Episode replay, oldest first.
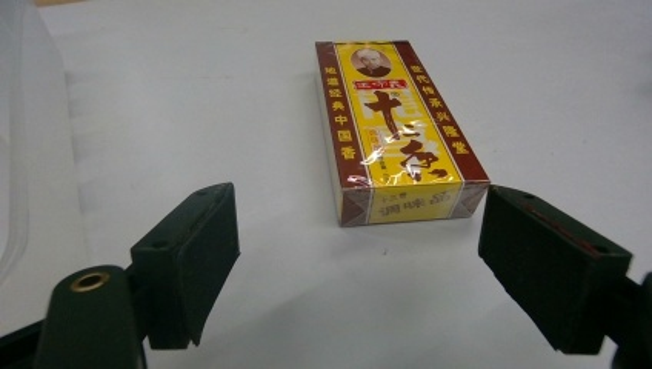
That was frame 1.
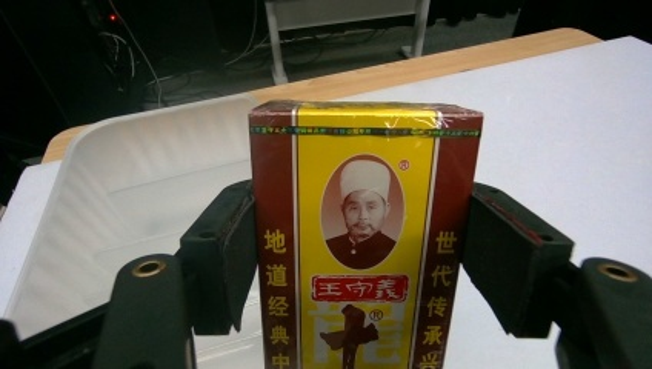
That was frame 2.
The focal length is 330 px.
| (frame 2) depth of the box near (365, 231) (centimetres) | 8 |
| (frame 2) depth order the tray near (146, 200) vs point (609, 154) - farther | point (609, 154) |
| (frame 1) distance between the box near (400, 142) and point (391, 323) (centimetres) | 7 |
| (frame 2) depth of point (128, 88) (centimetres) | 134 |
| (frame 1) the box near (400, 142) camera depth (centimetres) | 14 |
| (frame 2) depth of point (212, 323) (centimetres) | 7 |
